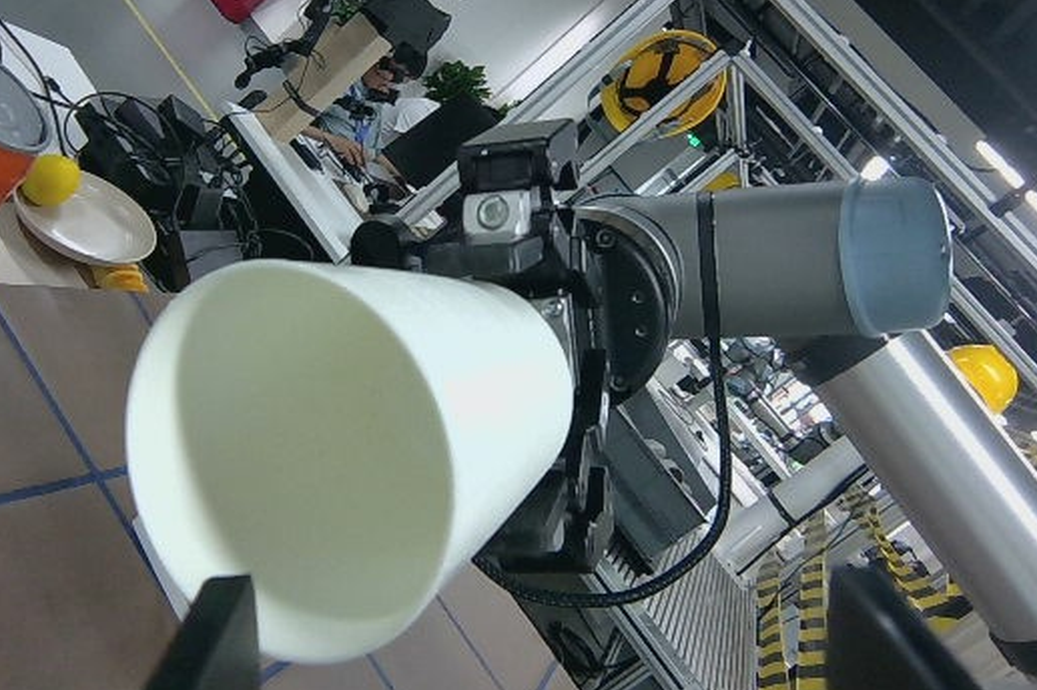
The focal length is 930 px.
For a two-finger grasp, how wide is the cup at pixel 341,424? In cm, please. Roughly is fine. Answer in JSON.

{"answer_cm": 7}

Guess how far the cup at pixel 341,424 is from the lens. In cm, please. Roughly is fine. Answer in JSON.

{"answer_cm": 18}

